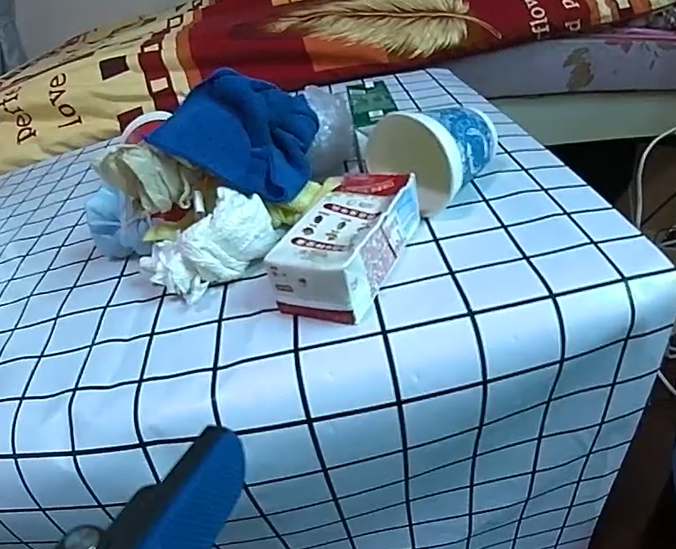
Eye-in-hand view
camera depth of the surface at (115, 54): 28 inches
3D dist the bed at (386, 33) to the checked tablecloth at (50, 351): 24 inches
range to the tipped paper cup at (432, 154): 13 inches
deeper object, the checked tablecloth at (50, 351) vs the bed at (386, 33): The bed
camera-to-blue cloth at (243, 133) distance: 14 inches
